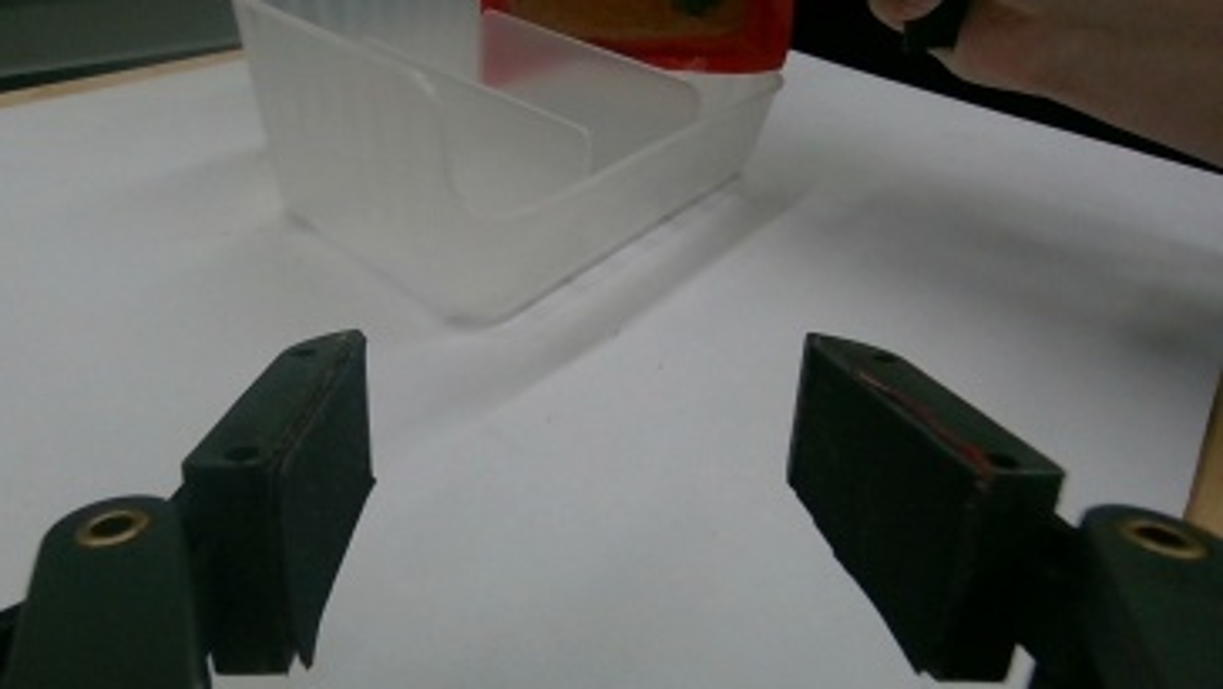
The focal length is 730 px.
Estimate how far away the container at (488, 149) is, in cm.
29.3
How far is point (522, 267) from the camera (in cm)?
25.9
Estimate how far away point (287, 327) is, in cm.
26.2
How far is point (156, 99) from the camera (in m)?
0.398
